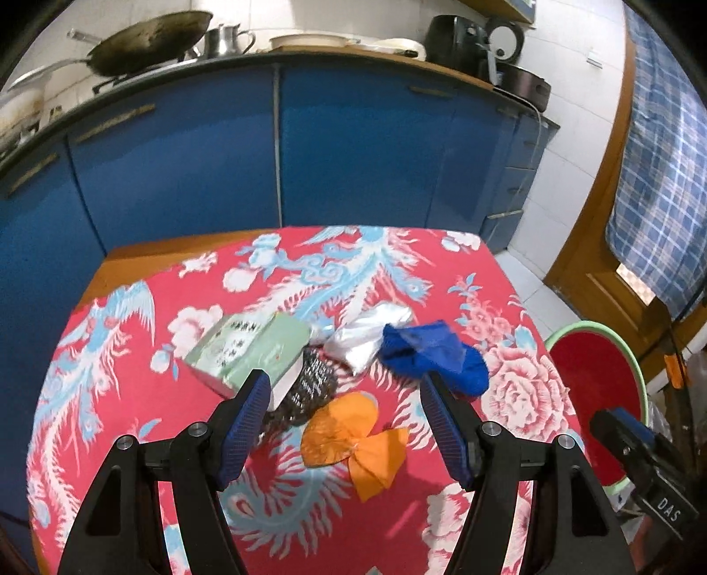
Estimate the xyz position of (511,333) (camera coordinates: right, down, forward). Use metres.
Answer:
(0.168, 0.031, 0.244)

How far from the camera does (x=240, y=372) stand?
13.5 cm

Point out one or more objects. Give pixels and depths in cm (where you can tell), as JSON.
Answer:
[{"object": "blue crumpled bag", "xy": [435, 355], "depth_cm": 18.3}, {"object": "red floral tablecloth", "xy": [146, 397], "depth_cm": 17.4}, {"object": "wooden door", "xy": [596, 247]}, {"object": "orange wrapper", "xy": [353, 438], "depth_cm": 15.9}, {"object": "bin", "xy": [592, 380]}, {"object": "green box", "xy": [248, 349], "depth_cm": 14.6}]

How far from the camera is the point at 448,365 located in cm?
18.0

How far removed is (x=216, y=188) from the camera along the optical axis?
0.43m

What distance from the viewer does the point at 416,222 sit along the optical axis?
795mm

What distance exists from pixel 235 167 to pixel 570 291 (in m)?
1.50

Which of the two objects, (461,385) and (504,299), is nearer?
(461,385)

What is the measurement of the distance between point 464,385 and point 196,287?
0.27 metres

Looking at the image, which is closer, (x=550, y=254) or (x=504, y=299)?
(x=504, y=299)

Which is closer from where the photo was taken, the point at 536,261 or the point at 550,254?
the point at 550,254

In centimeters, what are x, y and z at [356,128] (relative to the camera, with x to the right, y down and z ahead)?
(1.8, -36.2, 48.2)

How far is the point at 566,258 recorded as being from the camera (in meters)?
1.02

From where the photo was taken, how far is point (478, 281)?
295mm

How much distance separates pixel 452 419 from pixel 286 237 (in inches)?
11.54

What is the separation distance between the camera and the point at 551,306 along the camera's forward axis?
3.541ft

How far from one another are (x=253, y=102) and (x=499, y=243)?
127.1 centimetres

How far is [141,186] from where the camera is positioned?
13.25 inches
